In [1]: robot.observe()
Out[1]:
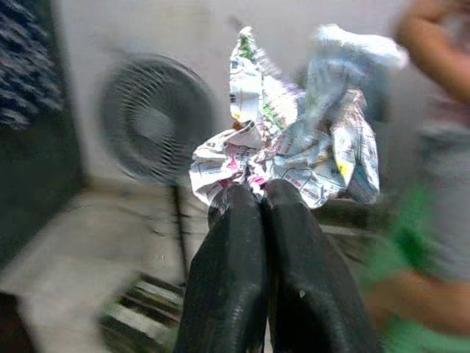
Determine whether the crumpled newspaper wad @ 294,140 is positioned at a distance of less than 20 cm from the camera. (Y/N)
Y
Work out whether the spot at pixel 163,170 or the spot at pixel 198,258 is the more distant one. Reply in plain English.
Depth comparison of the spot at pixel 163,170 and the spot at pixel 198,258: the farther is the spot at pixel 163,170.
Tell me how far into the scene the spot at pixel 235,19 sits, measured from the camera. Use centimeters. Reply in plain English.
The spot at pixel 235,19 is at a depth of 111.5 cm.
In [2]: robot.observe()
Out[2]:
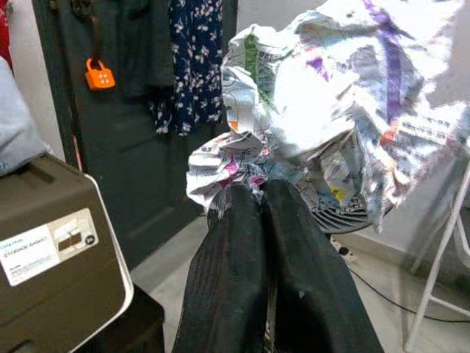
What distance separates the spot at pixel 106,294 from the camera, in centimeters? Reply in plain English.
The camera sees the spot at pixel 106,294 at a depth of 39.6 cm.
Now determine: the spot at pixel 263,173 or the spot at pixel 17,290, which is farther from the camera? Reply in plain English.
Measured from the camera, the farther of the spot at pixel 263,173 and the spot at pixel 17,290 is the spot at pixel 17,290.
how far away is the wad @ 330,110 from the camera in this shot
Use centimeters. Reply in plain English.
Along the camera's viewing axis, the wad @ 330,110 is 10.4 cm out.
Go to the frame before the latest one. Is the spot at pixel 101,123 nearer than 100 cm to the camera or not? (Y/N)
Y
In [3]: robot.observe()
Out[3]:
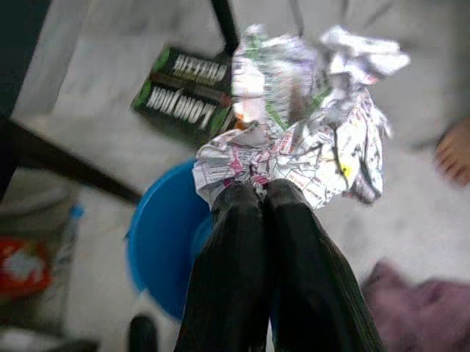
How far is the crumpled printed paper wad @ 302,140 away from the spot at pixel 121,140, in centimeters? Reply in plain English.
The direct distance between the crumpled printed paper wad @ 302,140 and the spot at pixel 121,140 works out to 75.5 cm.
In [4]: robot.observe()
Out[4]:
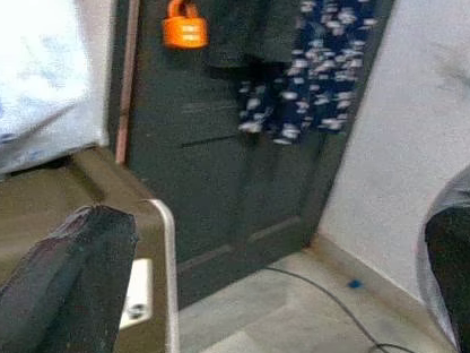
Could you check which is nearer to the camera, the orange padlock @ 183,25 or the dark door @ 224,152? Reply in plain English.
In the depth comparison of the orange padlock @ 183,25 and the dark door @ 224,152, the closer one is the orange padlock.
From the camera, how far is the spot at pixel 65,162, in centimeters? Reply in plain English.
The camera sees the spot at pixel 65,162 at a depth of 41.6 cm.
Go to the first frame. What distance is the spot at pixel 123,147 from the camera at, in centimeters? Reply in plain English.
The spot at pixel 123,147 appears at a camera distance of 61.2 cm.
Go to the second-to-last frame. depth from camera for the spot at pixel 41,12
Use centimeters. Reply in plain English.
The distance between the lens and the spot at pixel 41,12 is 91.5 cm.
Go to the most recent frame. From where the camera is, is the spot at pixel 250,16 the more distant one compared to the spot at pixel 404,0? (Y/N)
N
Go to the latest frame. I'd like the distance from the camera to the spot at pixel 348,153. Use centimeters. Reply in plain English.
Relative to the camera, the spot at pixel 348,153 sits at a depth of 137.2 cm.
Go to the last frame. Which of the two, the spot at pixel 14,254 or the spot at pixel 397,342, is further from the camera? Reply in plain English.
Given the spot at pixel 14,254 and the spot at pixel 397,342, the farther one from the lens is the spot at pixel 397,342.
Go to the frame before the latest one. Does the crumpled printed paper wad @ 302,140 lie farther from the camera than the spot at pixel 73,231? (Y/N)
N
